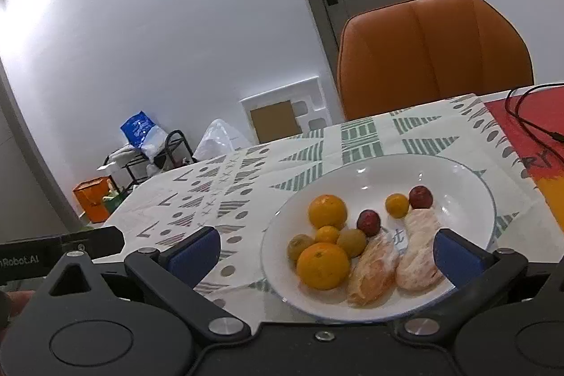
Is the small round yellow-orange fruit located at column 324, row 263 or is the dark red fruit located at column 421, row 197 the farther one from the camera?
the dark red fruit
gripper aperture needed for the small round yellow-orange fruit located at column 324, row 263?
about 4 cm
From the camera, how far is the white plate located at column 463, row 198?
about 28 cm
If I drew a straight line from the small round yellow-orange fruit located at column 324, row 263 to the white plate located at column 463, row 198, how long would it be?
about 14 cm
